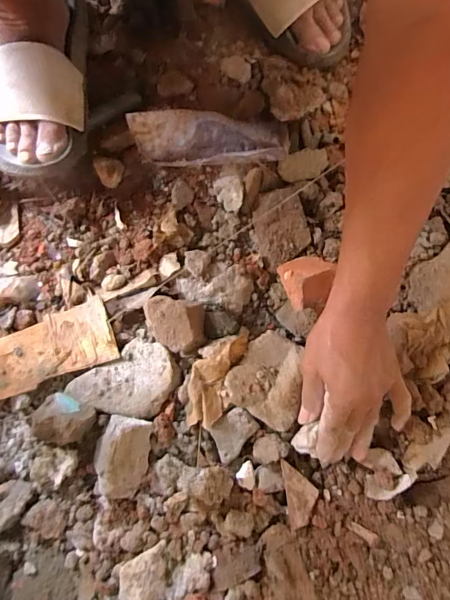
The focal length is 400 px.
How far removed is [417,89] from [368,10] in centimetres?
5.4

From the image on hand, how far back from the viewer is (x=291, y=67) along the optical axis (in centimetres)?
47.8

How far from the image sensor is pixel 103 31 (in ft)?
1.58

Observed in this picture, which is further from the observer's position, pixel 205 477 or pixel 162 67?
pixel 162 67

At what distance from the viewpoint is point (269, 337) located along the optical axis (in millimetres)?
401

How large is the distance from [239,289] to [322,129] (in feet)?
0.75

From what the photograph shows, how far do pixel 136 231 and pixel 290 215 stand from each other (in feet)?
0.56

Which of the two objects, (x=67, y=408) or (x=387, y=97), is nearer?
(x=387, y=97)

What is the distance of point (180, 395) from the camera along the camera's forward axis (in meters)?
0.41

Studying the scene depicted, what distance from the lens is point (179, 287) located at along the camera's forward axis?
0.44 metres

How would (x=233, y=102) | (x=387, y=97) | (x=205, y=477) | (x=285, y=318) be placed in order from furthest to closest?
1. (x=233, y=102)
2. (x=285, y=318)
3. (x=205, y=477)
4. (x=387, y=97)

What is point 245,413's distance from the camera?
40.6cm

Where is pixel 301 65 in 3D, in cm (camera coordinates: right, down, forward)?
(9.2, -28.2, 48.1)

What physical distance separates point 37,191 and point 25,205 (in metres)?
0.02

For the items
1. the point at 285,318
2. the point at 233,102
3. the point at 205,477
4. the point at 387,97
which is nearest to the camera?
the point at 387,97

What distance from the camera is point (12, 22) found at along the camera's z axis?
15.42 inches

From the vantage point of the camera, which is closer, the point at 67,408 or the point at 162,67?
the point at 67,408

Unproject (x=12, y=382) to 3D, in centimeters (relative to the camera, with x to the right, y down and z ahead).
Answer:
(-22.0, 8.6, 41.5)

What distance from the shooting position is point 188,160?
45.9cm

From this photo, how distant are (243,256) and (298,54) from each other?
0.26 metres

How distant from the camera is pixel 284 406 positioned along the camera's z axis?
0.38 m

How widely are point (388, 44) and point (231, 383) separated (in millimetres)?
298

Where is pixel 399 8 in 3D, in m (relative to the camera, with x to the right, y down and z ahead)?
(0.098, -0.164, 0.225)
